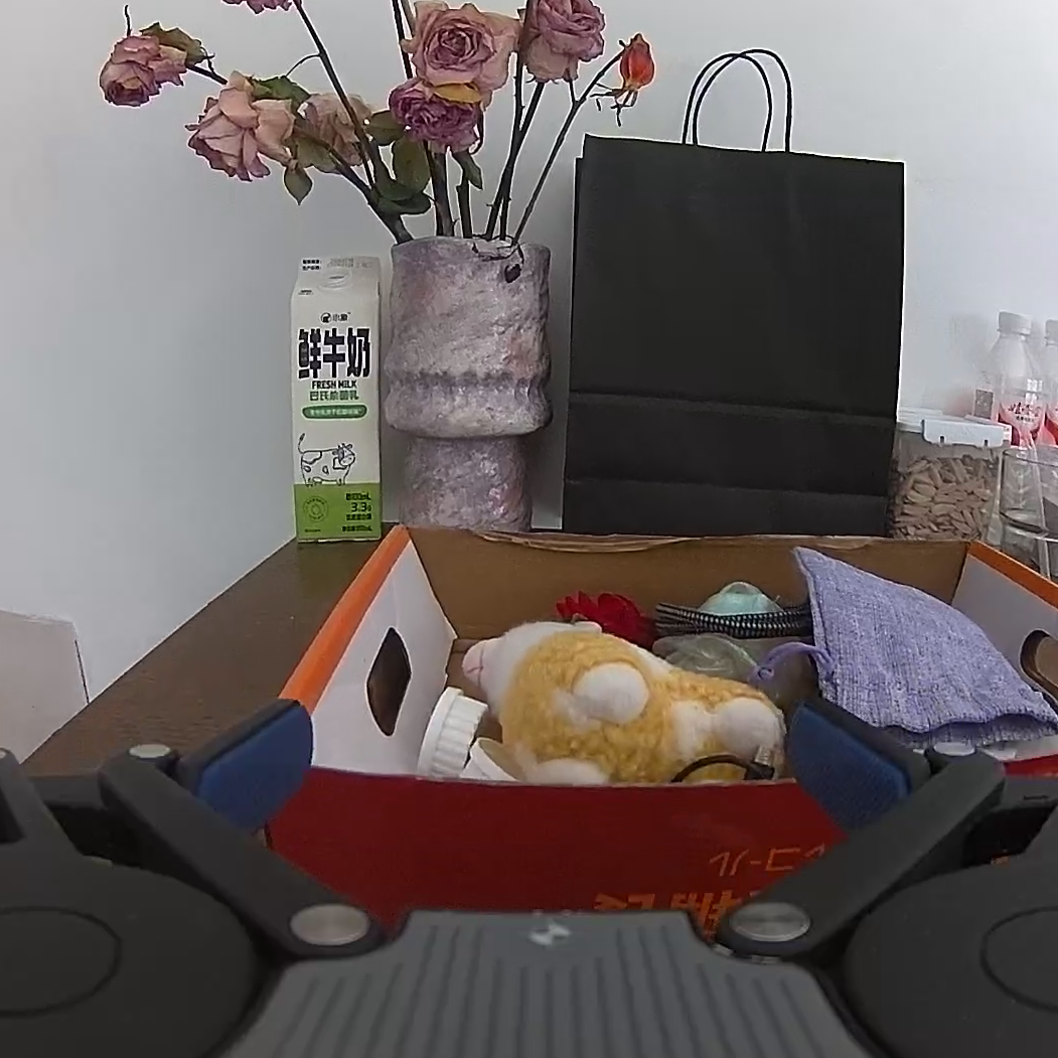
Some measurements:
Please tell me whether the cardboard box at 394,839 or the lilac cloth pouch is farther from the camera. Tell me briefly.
I think the lilac cloth pouch.
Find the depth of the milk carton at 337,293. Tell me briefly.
About 57.1 centimetres from the camera.
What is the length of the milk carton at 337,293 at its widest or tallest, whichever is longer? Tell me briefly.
Around 23.6 centimetres long.
